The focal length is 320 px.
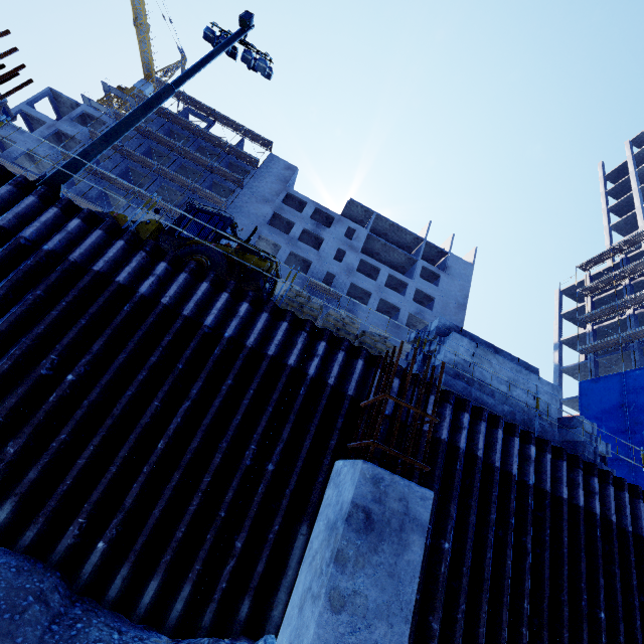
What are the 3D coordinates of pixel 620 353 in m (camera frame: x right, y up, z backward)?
(29.59, -3.14, -31.94)

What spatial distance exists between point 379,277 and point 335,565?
39.2 m

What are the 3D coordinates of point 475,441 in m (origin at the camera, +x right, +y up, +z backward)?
(3.73, -2.90, -7.83)

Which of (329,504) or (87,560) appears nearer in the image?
(329,504)

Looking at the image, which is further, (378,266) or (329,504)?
(378,266)

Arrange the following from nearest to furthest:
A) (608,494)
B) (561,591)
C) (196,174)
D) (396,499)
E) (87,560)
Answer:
(396,499) → (87,560) → (561,591) → (608,494) → (196,174)

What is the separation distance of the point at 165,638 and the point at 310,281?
31.8 m

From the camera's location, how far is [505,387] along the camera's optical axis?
9.55 m

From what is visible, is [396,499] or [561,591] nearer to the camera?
[396,499]

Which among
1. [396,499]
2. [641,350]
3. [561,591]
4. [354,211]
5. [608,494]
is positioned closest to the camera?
[396,499]

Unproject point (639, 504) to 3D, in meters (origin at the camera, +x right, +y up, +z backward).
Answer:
(8.37, -4.82, -8.49)

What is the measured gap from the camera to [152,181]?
35.6 m

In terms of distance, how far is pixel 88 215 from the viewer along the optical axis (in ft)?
23.3

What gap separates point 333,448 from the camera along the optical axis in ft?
22.0

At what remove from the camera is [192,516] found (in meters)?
5.56

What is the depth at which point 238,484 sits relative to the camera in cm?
596

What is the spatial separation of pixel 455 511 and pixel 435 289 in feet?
124

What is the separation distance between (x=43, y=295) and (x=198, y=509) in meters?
5.03

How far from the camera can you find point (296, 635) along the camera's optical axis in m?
2.06

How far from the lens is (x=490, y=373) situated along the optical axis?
31.5 ft

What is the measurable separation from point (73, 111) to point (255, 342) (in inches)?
1813

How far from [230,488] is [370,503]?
4.50m

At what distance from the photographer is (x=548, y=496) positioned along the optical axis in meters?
7.76
